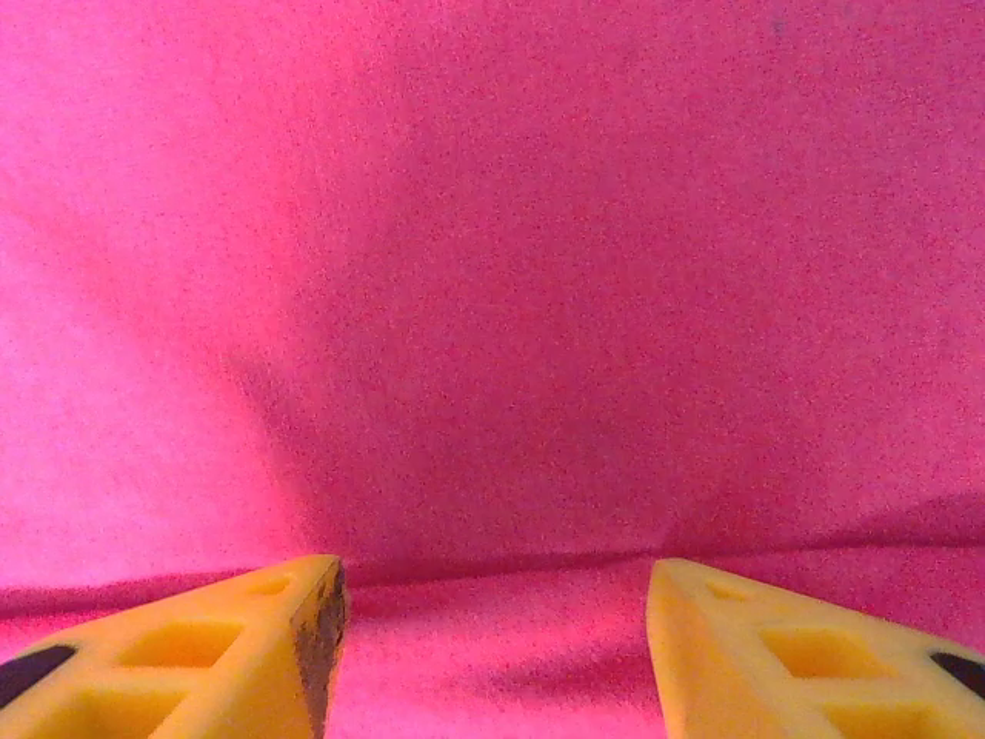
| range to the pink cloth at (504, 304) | 8.6 cm |
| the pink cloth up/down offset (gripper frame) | Up 4.2 cm |
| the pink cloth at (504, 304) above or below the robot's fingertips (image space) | Above |
